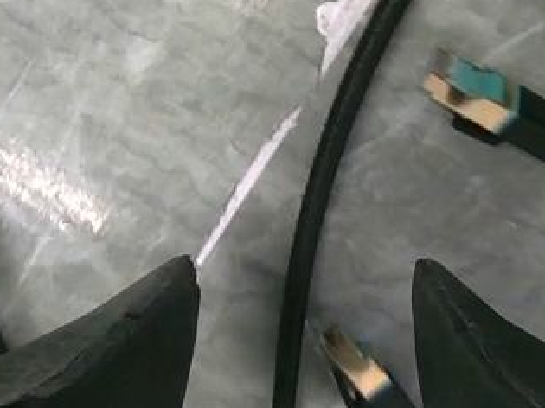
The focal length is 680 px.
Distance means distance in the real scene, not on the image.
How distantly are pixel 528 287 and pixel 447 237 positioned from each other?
0.026 metres

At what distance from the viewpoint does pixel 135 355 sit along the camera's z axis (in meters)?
0.104

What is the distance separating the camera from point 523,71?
16.1cm

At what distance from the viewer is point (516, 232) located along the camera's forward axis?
0.171 metres

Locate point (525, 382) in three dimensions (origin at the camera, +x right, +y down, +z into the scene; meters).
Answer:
(0.030, 0.021, 0.080)

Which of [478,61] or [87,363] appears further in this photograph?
[478,61]

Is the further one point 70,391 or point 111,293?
point 111,293

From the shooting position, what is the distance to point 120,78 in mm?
164

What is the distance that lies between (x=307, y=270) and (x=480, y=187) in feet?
0.158

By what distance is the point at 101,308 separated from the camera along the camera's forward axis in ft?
0.378

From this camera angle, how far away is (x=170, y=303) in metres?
0.124

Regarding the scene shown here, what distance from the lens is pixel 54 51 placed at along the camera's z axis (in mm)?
163

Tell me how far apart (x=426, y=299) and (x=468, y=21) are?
0.233 feet

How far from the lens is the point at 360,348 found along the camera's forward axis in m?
0.177

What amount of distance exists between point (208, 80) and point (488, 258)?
0.275 feet

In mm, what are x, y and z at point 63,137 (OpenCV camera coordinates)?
(-50, -16, 168)

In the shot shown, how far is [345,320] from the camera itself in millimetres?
177

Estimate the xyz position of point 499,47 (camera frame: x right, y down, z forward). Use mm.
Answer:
(55, -38, 160)

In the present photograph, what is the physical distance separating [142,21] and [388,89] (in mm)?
60

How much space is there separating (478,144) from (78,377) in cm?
11.5

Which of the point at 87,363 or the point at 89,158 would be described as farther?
the point at 89,158
